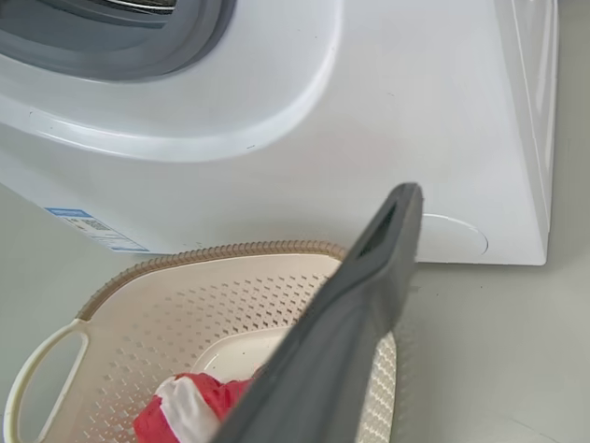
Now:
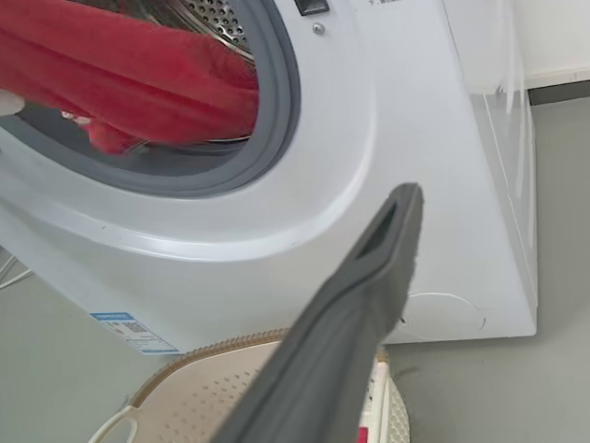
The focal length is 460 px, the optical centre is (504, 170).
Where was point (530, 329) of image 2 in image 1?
[539, 258]
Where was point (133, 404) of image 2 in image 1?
[81, 316]
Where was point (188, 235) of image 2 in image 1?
[129, 128]
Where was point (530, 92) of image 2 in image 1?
out of view
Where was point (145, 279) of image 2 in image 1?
[90, 176]
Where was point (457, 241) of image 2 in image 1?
[458, 159]
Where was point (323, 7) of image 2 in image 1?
out of view
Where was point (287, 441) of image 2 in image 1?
on the gripper
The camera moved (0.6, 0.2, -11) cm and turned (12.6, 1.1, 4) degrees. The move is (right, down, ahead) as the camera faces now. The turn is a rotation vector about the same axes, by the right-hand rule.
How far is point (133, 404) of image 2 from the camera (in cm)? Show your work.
In image 1: (81, 316)
Lens distortion: too large to triangulate
Estimated depth ≈ 48.4 cm
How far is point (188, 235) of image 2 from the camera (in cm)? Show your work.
In image 1: (129, 128)
Lens distortion: too large to triangulate
Estimated depth ≈ 51.9 cm
